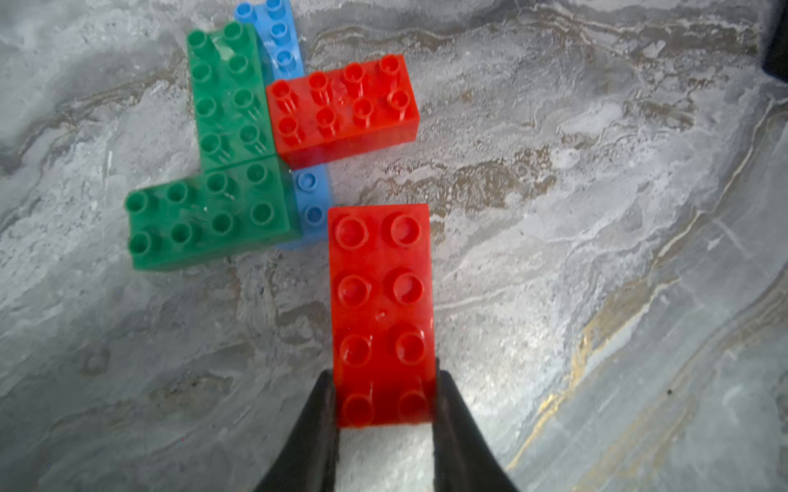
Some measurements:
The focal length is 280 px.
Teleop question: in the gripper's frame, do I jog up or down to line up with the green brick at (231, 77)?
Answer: Up.
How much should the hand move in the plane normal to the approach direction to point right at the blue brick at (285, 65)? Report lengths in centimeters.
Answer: 5.1 centimeters left, then 9.6 centimeters up.
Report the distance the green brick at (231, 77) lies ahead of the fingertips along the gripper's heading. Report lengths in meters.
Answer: 0.074 meters.
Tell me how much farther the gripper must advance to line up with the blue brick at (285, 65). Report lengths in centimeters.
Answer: 9.8 centimeters.
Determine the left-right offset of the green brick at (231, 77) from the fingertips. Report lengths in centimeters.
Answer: 6.8 centimeters left.
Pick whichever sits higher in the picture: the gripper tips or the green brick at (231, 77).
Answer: The green brick at (231, 77).
